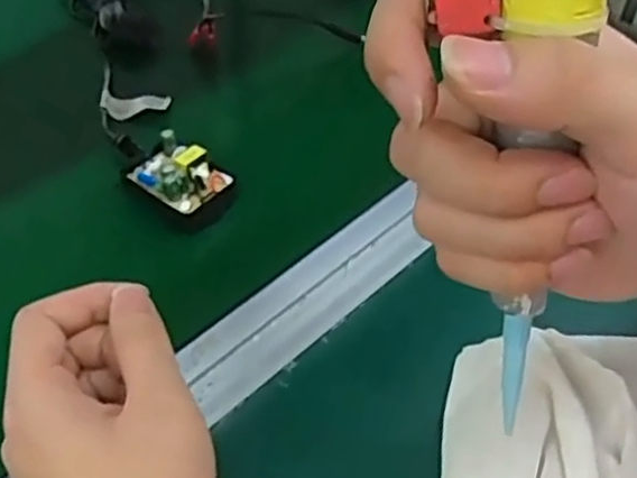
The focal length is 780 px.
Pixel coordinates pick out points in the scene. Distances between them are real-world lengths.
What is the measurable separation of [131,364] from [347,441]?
0.429ft

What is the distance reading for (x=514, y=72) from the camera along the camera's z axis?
18.3 centimetres

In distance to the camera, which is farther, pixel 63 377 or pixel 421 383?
pixel 421 383

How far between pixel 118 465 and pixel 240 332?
0.13 m

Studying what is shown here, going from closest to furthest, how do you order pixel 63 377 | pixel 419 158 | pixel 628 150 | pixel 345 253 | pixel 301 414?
1. pixel 628 150
2. pixel 419 158
3. pixel 63 377
4. pixel 301 414
5. pixel 345 253

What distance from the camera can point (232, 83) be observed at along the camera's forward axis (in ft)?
1.73

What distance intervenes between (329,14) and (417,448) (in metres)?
0.51

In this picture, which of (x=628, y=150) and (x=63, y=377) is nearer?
(x=628, y=150)

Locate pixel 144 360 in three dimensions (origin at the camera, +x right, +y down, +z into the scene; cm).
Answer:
(-6.6, 4.6, 29.9)

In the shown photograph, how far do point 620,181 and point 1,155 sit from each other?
0.37m

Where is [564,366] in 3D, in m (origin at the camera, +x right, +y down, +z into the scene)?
(0.108, 0.056, 0.342)

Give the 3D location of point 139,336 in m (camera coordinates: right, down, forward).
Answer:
(-0.070, 0.038, 0.307)

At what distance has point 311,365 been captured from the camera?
15.18 inches

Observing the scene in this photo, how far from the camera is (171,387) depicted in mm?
298

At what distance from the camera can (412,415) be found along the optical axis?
400mm

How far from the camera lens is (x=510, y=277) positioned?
0.22m

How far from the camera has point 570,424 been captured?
1.079 ft

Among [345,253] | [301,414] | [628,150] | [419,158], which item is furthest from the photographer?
[345,253]

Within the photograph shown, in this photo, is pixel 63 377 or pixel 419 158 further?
pixel 63 377

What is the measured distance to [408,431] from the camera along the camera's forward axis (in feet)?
1.30

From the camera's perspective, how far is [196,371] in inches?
14.85

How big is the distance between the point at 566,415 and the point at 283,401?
0.424 ft

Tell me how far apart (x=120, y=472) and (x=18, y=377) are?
54mm
